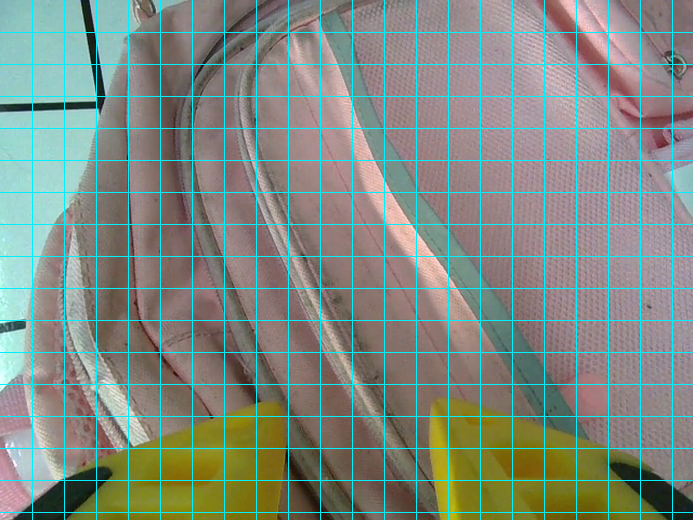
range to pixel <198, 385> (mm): 128
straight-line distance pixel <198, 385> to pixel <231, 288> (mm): 33
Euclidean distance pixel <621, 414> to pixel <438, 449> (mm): 93
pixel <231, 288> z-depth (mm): 144
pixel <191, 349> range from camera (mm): 132
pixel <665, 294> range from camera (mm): 154
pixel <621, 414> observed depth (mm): 141
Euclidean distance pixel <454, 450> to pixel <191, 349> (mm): 90
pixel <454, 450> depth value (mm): 72
